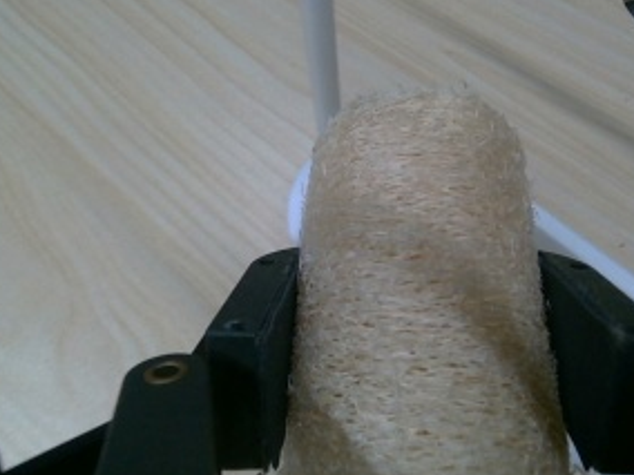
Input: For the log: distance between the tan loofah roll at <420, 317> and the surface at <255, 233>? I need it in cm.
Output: It's about 11.3 cm.
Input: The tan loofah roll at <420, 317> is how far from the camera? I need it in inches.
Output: It's 2.5 in away.
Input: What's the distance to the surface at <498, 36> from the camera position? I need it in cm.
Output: Maybe 20.2 cm.
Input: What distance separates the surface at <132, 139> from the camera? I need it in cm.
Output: Depth: 19.4 cm.
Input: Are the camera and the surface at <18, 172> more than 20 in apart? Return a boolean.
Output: False
